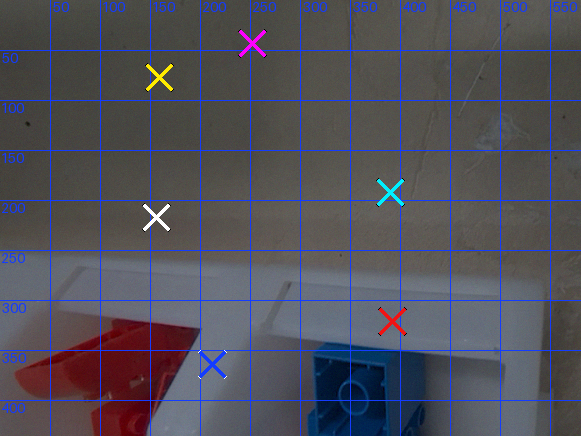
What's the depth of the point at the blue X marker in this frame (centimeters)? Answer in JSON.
{"answer_cm": 19.2}
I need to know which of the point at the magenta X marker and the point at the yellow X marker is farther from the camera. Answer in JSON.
{"answer": "point at the yellow X marker"}
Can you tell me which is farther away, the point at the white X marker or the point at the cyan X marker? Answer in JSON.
{"answer": "point at the white X marker"}
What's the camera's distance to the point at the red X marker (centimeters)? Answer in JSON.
{"answer_cm": 17.0}
